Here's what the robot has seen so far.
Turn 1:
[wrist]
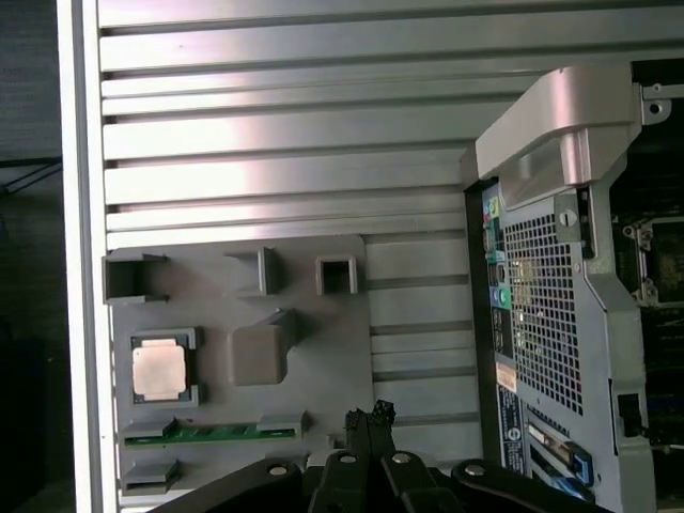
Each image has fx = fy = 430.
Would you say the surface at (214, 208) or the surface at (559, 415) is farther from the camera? the surface at (214, 208)
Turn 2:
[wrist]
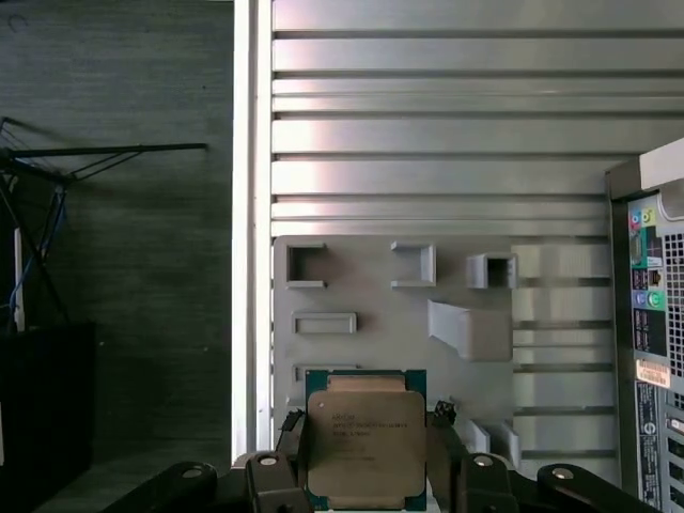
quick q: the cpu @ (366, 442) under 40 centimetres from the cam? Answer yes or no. yes
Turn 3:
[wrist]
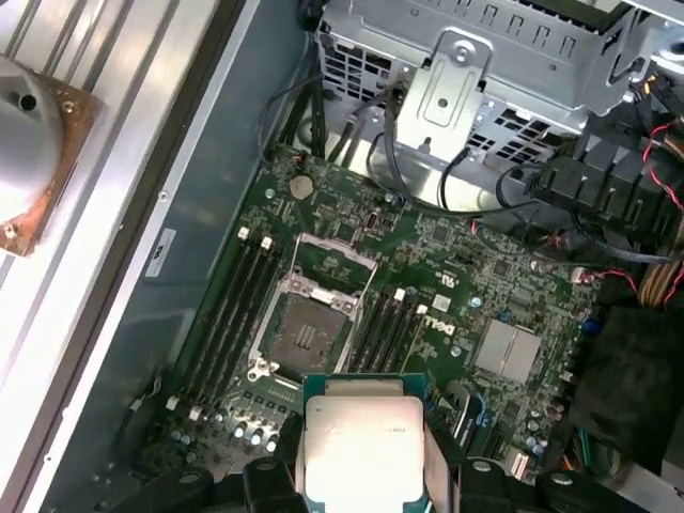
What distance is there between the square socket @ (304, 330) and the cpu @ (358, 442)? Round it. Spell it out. twenty-one centimetres
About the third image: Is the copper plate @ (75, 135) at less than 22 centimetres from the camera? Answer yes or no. no
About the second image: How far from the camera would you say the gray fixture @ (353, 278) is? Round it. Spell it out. thirty-nine centimetres
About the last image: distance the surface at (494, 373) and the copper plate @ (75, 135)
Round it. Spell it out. forty-two centimetres
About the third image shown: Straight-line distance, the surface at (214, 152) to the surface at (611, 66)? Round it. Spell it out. twenty-four centimetres
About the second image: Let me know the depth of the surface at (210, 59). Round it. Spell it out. one hundred twenty-seven centimetres
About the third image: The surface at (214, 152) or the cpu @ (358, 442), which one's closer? the cpu @ (358, 442)
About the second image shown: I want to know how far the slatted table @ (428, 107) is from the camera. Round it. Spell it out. forty centimetres
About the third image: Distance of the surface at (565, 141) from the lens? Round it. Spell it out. thirty centimetres
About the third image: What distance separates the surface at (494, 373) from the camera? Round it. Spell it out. thirty-four centimetres
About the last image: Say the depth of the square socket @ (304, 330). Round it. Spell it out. thirty-five centimetres
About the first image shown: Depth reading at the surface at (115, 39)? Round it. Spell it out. thirty-eight centimetres
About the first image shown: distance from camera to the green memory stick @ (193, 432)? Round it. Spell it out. thirty-five centimetres
